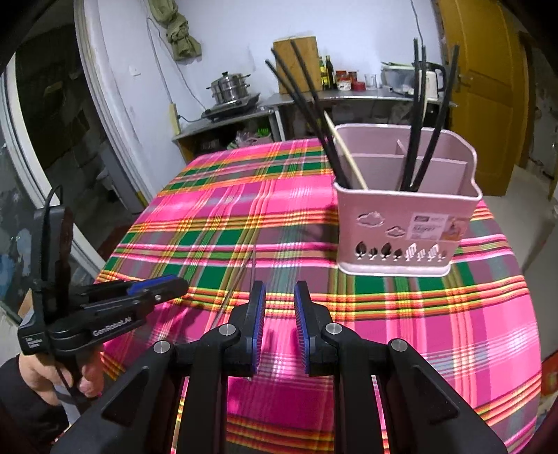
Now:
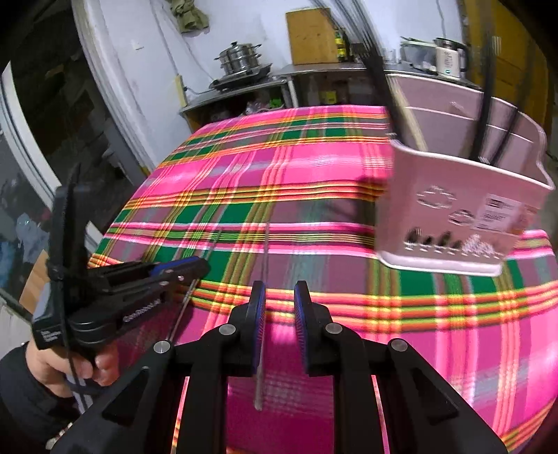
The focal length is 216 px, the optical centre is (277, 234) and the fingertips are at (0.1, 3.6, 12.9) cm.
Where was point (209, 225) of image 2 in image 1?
[208, 246]
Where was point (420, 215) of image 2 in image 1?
[362, 233]
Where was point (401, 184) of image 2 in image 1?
[344, 213]
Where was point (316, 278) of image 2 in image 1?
[290, 284]
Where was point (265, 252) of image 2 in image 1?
[252, 266]
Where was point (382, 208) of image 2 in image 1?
[342, 230]
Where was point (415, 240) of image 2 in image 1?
[364, 252]
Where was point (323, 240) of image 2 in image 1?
[296, 256]
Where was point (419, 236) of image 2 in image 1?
[366, 248]
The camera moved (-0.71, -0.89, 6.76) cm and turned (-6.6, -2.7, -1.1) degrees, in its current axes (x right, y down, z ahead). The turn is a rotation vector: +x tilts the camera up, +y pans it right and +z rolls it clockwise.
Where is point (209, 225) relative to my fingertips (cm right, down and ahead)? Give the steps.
In image 1: (208, 246)
Lens distortion: too large to triangulate
Depth ≈ 26.1 cm
Right of the camera ≈ -8.6 cm
Down from the camera ≈ -1.2 cm
Offset = (right, down, depth) − fingertips = (-8.6, -1.2, 26.1) − (0.1, 3.6, 12.9) = (-8.7, -4.8, 13.2) cm
Between the fingers? no
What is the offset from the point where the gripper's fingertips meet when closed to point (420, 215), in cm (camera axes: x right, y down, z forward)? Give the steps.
In image 1: (362, 233)
Lens distortion: too large to triangulate
Depth ≈ 12.3 cm
Right of the camera ≈ 9.7 cm
Down from the camera ≈ -1.3 cm
Offset = (right, down, depth) − fingertips = (9.7, -1.3, 12.3) − (0.1, 3.6, 12.9) = (9.6, -4.9, -0.6) cm
Between the fingers? no
